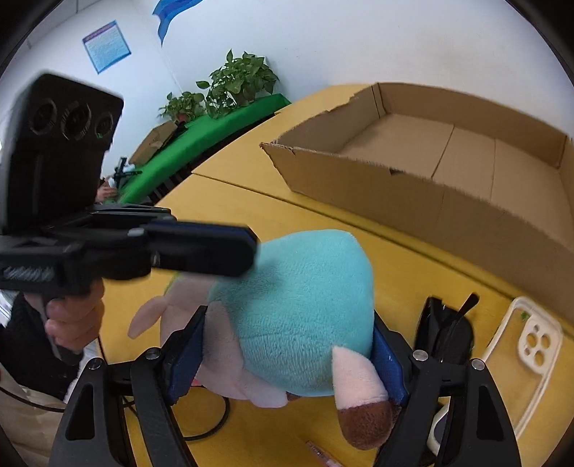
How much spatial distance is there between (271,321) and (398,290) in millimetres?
127

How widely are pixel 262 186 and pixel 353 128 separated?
0.202m

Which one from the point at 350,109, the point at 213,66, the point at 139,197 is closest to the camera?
the point at 350,109

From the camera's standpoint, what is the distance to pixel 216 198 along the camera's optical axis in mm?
383

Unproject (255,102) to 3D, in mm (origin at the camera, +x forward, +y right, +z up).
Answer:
(1082, -172, 734)

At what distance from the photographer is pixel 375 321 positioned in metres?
0.091

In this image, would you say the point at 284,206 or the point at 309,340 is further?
the point at 284,206

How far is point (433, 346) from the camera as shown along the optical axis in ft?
0.370

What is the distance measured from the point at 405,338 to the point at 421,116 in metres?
0.442

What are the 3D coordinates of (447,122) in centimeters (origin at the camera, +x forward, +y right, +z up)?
(31.7, 32.1, 23.0)

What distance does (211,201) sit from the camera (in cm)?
38.3

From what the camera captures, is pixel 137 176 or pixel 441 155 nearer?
pixel 441 155

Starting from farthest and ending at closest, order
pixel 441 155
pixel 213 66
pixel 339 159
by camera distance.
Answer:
pixel 213 66, pixel 441 155, pixel 339 159

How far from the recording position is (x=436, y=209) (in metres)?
0.145

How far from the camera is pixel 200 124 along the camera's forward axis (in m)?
1.239

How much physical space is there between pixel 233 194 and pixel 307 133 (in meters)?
0.159

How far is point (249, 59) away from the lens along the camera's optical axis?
0.948 metres

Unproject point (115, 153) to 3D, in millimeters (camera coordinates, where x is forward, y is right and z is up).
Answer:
(1547, -1613, 796)

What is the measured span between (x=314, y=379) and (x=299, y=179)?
230 millimetres

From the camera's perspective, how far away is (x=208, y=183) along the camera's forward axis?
45.2cm

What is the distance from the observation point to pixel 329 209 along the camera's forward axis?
0.256m

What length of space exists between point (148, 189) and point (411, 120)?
982 millimetres

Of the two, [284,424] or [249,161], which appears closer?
[284,424]
